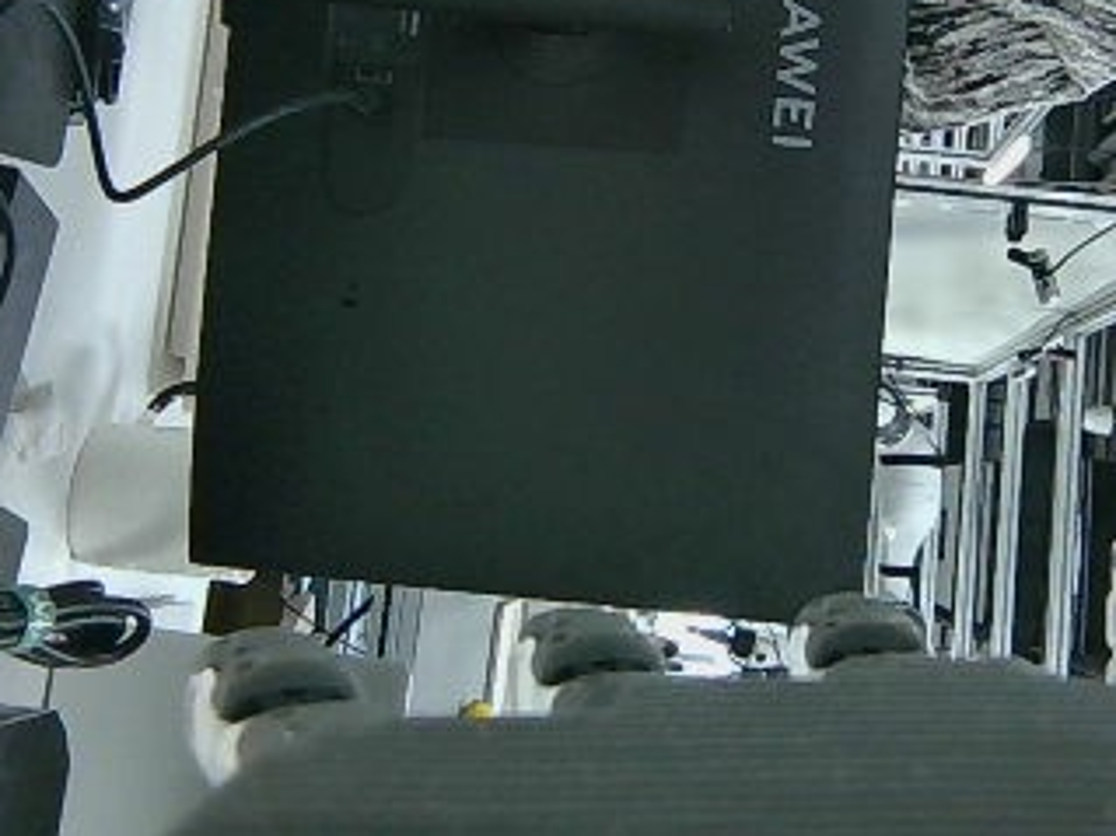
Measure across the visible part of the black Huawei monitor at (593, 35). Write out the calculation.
Real size ≈ 31.5 cm
Edge pixels: (227, 8), (900, 59)
Size in pixels = √((900 − 227)² + (59 − 8)²) = 675 px
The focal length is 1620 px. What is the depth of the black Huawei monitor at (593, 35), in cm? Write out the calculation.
Depth = focal length × real size / size in pixels = 1620 × 31.5 / 675 = 75.6 cm
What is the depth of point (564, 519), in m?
0.730
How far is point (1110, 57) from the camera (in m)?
1.570
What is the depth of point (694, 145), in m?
0.733
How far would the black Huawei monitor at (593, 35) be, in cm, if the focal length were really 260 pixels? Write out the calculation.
Depth = focal length × real size / size in pixels = 260 × 31.5 / 675 = 12.1 cm
